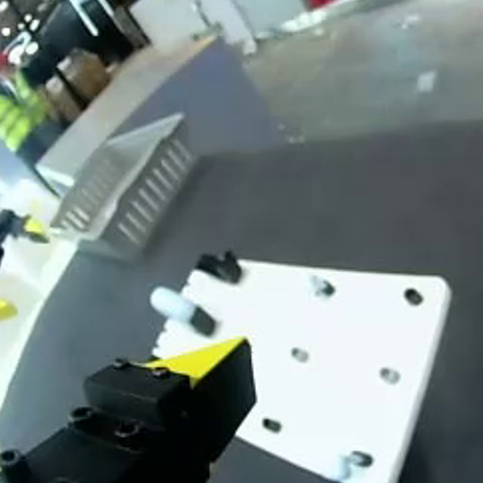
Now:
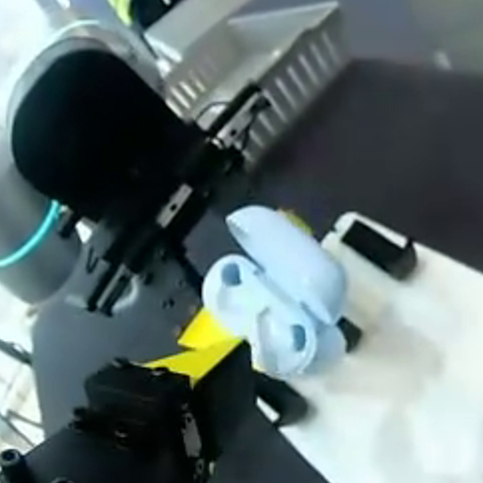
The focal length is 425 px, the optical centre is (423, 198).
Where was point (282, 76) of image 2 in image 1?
[152, 177]
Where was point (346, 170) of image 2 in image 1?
[203, 232]
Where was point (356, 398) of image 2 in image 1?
hidden
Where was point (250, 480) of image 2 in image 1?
hidden
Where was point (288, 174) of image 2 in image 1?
[167, 246]
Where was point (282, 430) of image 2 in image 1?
hidden
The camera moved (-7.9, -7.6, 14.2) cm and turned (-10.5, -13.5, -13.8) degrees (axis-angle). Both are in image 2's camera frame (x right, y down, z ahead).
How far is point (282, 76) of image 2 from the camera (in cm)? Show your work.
Same point in image 1: (152, 177)
Lens distortion: too large to triangulate
Depth ~ 43.2 cm
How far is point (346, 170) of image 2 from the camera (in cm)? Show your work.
Same point in image 1: (203, 232)
Lens distortion: too large to triangulate
Depth ~ 37.8 cm
